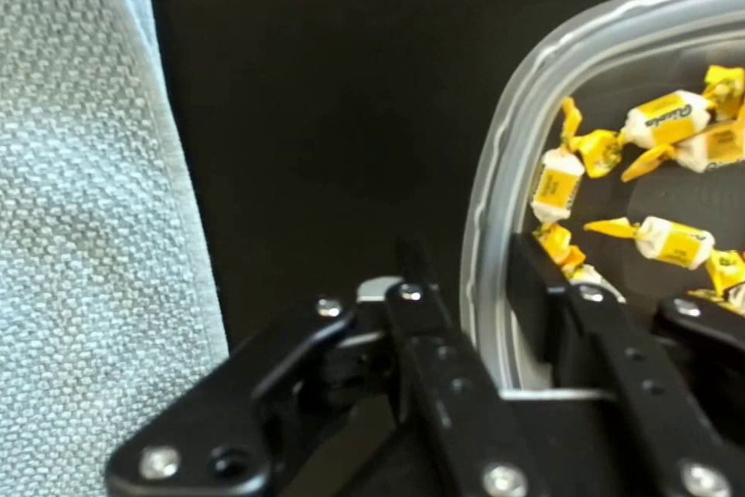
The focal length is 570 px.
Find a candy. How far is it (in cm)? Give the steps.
Location: (671, 243)
Endpoints: (643, 255), (654, 217)
Apparent size = sqrt((654 - 643)^2 + (255 - 217)^2) = 40 px
Real size: about 1.3 cm
Distance from the camera = focal length * real size / apparent size = 570 * 1.3 / 40 = 18.5 cm
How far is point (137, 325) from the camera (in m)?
0.217
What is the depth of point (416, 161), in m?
0.207
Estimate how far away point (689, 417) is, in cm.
8.0
